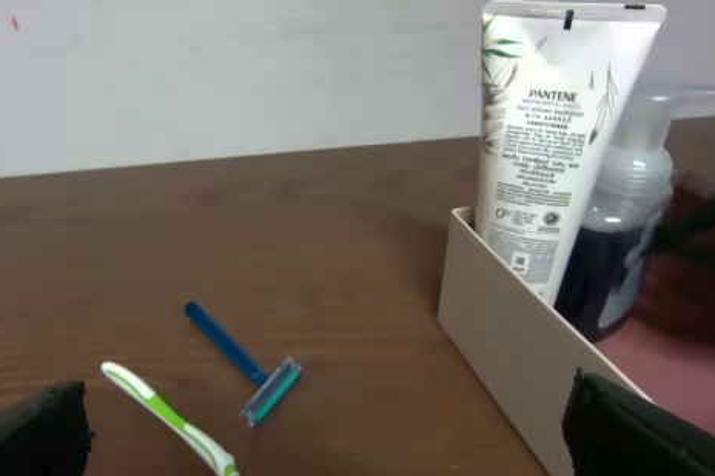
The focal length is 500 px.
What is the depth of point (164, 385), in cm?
31.4
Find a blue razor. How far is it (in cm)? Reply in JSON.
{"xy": [273, 384], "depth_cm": 30.3}
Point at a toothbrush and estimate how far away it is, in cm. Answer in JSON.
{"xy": [116, 372], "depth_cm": 31.0}
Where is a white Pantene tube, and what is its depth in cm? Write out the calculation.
Location: (564, 50)
Opposite edges: (485, 241), (578, 3)
Size in the image = sqrt((578 - 485)^2 + (241 - 3)^2) = 256 px
Physical size ≈ 12.7 cm
Depth = focal length * physical size / size in the image = 500 * 12.7 / 256 = 24.8 cm
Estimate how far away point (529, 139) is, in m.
0.25
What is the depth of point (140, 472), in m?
0.27
